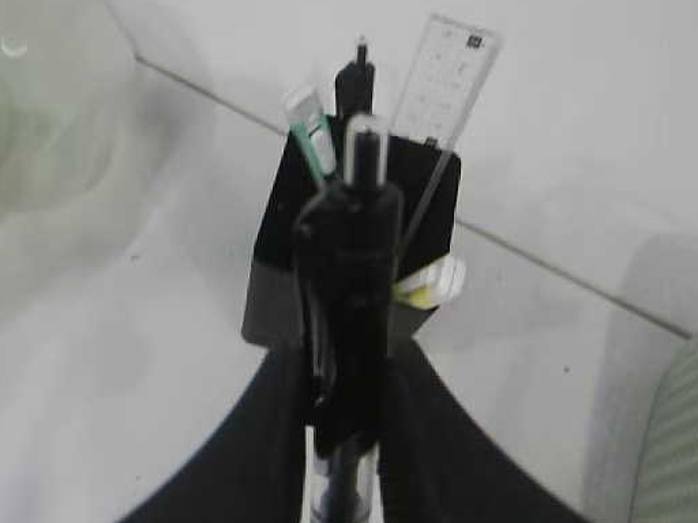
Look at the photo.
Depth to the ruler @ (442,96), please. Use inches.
about 10.5 in

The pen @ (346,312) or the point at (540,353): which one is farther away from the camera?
the point at (540,353)

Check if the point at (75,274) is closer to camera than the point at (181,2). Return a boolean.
true

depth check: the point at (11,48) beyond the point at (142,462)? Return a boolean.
true

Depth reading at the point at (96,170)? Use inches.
about 14.4 in

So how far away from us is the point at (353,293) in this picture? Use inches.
about 4.0 in

